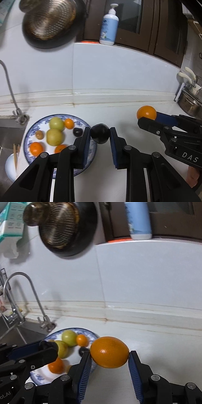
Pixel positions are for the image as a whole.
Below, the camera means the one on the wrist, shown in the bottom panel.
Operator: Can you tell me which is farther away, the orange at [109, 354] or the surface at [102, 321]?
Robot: surface at [102, 321]
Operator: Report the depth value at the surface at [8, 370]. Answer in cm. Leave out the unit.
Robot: 7.6
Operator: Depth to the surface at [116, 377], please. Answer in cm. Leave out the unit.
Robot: 22.7
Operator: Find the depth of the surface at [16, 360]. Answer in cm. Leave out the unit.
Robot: 9.6
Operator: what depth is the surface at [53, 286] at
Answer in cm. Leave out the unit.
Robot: 48.4
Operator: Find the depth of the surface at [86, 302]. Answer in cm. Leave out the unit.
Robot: 44.7
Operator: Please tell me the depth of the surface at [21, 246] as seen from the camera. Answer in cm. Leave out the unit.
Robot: 45.4
